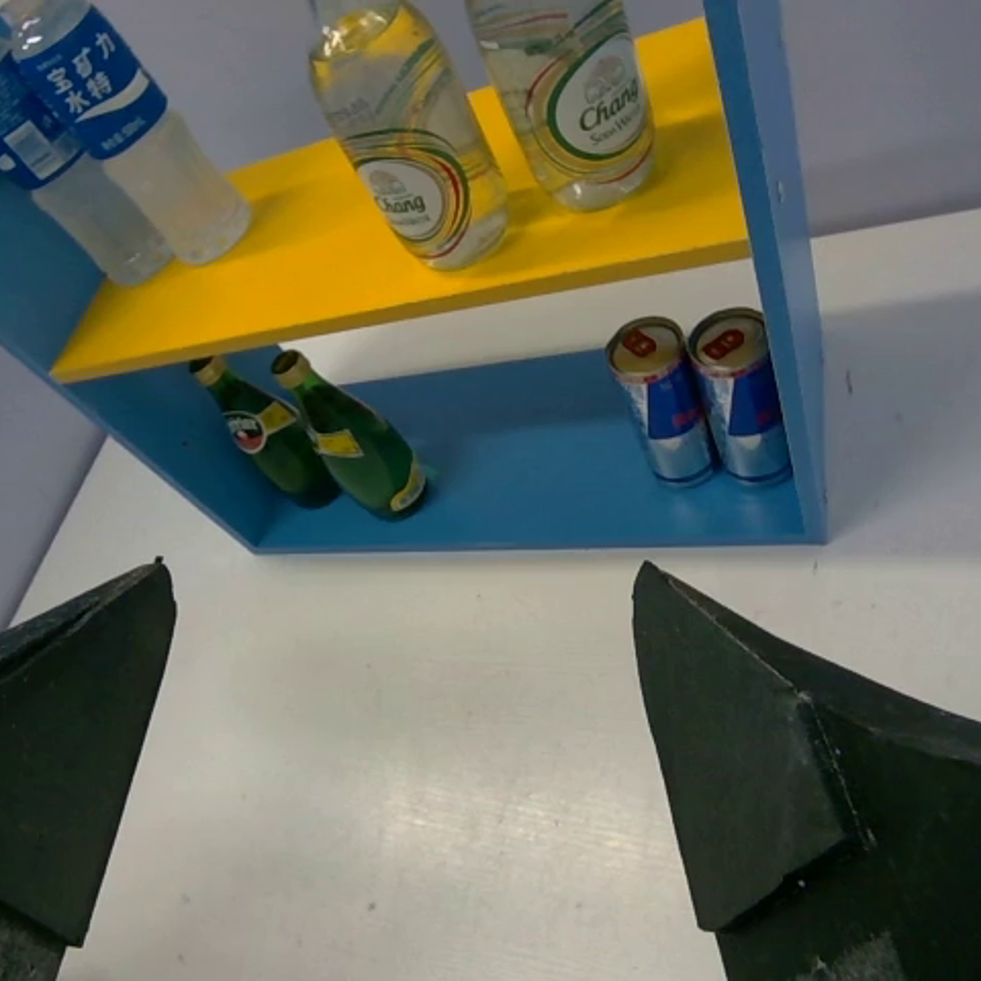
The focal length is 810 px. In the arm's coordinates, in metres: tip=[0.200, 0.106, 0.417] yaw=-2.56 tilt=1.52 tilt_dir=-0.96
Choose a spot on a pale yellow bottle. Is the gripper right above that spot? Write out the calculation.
Pale yellow bottle: pixel (391, 92)
Spot straight below the gripper: (753, 915)
Error right in the image ≈ -0.035 m
Error up in the image ≈ 0.279 m
Image right, in the arm's axes = (cos(yaw), sin(yaw)) = (cos(-2.56), sin(-2.56)) = (-0.836, -0.549)
Image up, in the arm's axes = (-sin(yaw), cos(yaw)) = (0.549, -0.836)
Move = error right × image right + error up × image up = -0.035 × (-0.836, -0.549) + 0.279 × (0.549, -0.836) = (0.182, -0.214) m
Goal = tip + move = (0.200, 0.106) + (0.182, -0.214) = (0.382, -0.108) m
Distance to move = √(0.182² + (-0.214)²) = 0.281 m
Lined up (within 0.02 m)? 0.281 ≥ 0.02, so no
